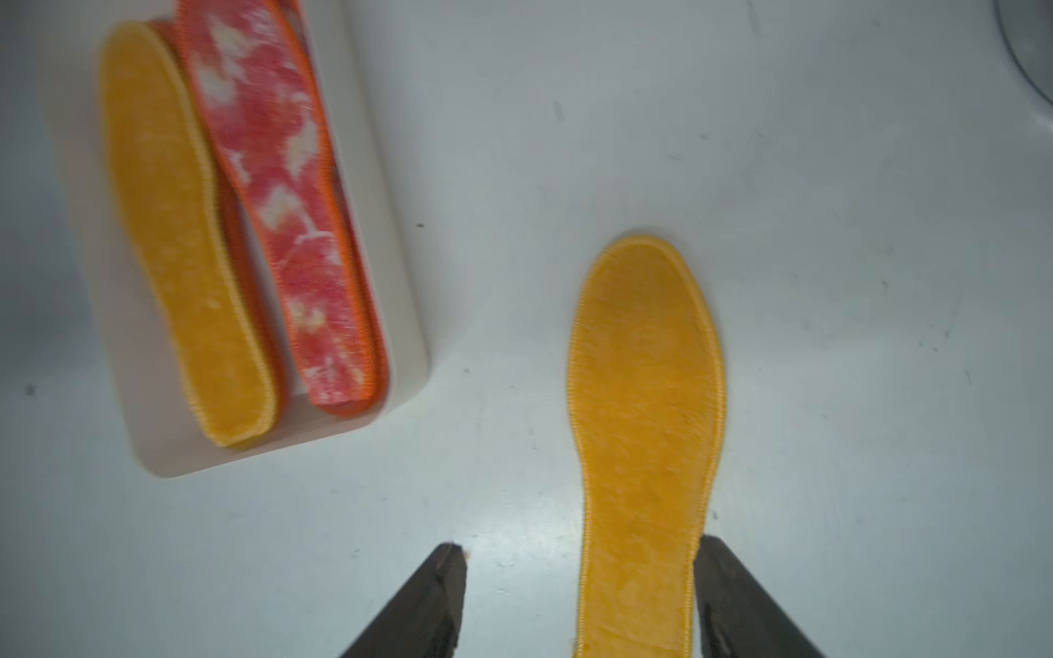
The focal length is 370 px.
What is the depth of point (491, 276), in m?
0.205
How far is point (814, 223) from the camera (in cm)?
17.0
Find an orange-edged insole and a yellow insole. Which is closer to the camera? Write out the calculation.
Orange-edged insole: pixel (247, 62), depth ≈ 20.5 cm
Yellow insole: pixel (645, 382), depth ≈ 18.5 cm
Comparison: 18.5 < 20.5
Closer: yellow insole
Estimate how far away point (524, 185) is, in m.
0.198
